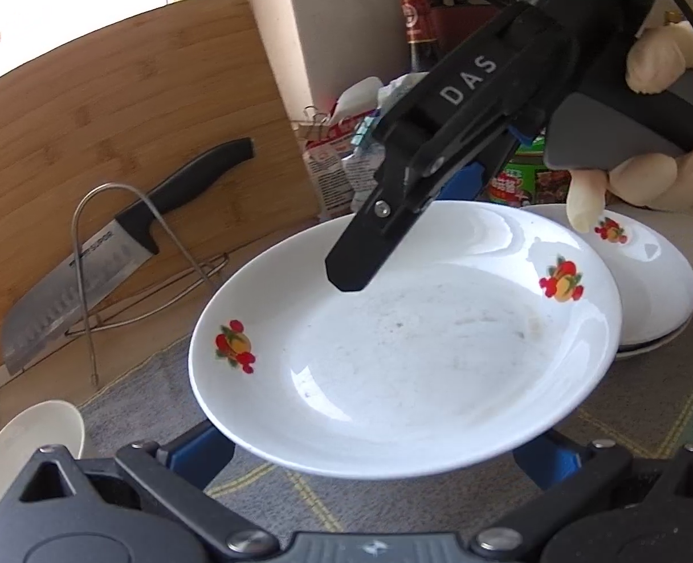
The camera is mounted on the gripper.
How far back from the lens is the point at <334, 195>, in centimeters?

~44.0 centimeters

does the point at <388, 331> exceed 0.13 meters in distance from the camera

yep

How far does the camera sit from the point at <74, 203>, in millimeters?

~297 millimeters

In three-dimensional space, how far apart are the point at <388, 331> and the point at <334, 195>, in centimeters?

~28.3 centimeters

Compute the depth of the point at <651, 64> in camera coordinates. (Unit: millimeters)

~118 millimeters

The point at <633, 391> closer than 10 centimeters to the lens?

nope

